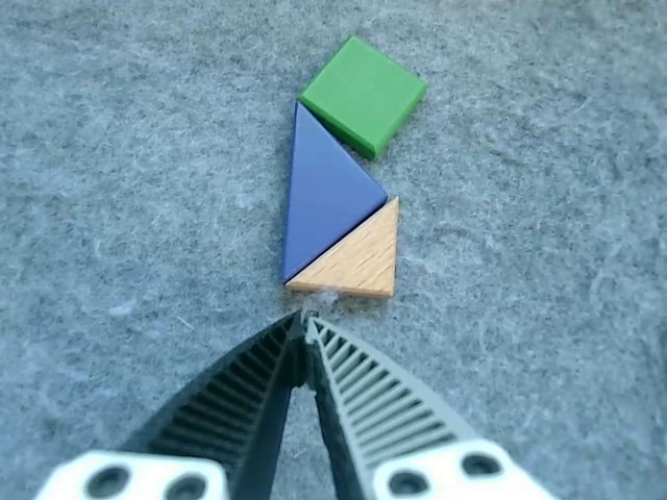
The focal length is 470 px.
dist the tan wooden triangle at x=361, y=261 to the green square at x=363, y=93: 0.062 meters
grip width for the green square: 0.034 meters
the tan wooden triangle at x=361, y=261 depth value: 0.154 meters
